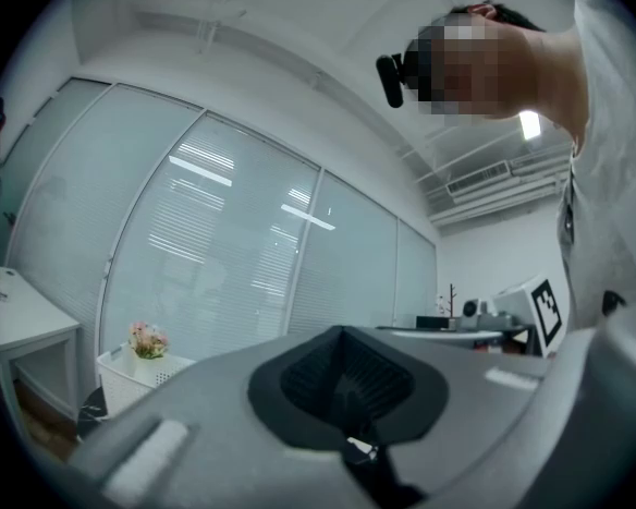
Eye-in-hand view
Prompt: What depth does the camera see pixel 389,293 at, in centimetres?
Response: 154.0 centimetres

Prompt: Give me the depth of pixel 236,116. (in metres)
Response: 1.026 metres

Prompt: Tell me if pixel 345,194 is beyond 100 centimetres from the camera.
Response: yep

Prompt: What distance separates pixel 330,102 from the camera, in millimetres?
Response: 1565 millimetres

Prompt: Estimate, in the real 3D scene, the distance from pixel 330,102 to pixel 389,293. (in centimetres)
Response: 234.5 centimetres

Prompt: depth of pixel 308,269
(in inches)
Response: 46.4 inches

